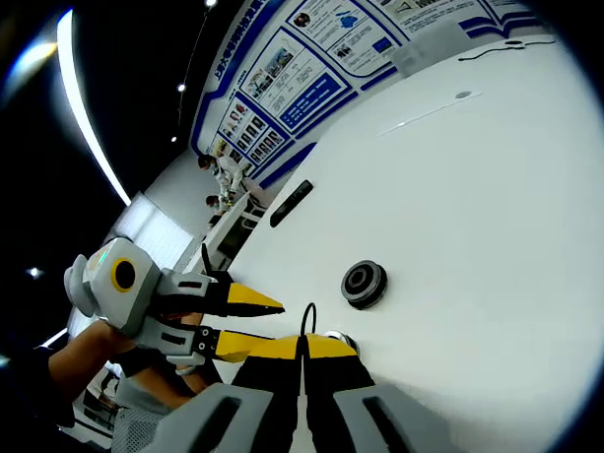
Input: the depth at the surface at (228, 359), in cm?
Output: That's 13.9 cm.
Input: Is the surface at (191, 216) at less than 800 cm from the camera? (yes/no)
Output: yes
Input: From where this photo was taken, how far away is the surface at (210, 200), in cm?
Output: The surface at (210, 200) sits about 341.1 cm away.
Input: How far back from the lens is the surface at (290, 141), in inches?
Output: The camera is 114.5 in from the surface at (290, 141).
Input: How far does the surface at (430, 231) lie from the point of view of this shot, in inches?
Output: 6.8 in or so.
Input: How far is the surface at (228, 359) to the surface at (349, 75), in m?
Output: That's roughly 2.396 m.
